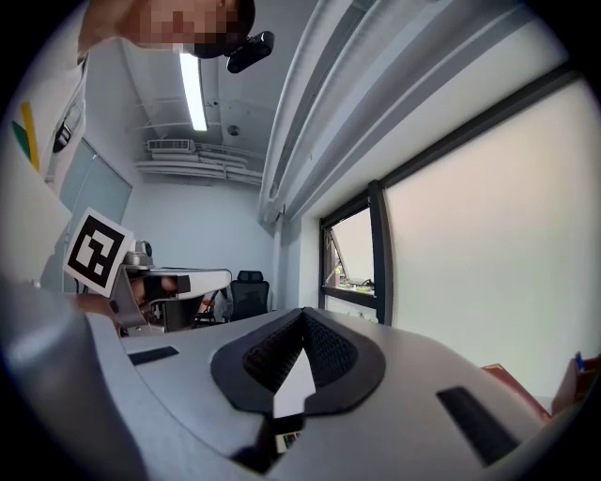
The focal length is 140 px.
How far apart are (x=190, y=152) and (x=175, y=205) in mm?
1000

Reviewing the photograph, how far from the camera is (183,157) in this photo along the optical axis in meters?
1.782

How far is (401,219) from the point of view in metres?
0.837

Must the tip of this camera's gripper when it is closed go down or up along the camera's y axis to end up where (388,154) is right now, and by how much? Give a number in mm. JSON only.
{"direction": "up", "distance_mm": 557}

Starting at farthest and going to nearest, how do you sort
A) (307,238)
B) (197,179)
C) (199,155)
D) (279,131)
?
(197,179)
(199,155)
(307,238)
(279,131)

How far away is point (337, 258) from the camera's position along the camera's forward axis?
5.630 feet

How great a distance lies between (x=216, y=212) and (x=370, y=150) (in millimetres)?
2575

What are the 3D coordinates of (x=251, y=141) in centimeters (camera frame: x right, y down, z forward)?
(-91.0, -172.4, 214.2)

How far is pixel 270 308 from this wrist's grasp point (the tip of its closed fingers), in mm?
2242

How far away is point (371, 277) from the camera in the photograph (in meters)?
1.226

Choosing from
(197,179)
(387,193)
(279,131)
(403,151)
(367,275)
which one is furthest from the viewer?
(197,179)

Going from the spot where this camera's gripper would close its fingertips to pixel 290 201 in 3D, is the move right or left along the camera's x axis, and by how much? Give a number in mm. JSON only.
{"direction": "left", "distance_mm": 158}

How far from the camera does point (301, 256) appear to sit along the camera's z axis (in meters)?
1.650

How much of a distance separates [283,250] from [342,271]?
41.99 inches

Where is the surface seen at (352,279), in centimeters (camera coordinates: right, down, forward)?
(55.0, 44.9, 148.7)

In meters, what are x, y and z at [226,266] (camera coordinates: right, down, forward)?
(-1.294, 0.469, 2.230)

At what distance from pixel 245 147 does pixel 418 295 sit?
10.199ft

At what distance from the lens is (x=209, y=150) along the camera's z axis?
205.6 cm

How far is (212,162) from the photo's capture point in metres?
2.039

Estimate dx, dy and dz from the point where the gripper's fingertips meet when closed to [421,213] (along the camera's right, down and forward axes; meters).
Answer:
(0.718, -0.204, 0.596)

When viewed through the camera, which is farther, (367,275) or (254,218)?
(254,218)

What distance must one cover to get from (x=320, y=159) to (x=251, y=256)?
194.8 cm

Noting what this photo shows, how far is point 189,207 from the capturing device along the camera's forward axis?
2187 millimetres

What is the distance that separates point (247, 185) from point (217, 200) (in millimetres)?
666

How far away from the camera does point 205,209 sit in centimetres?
229.0

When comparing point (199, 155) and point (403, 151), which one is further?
point (199, 155)

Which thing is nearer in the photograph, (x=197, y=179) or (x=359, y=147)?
(x=359, y=147)
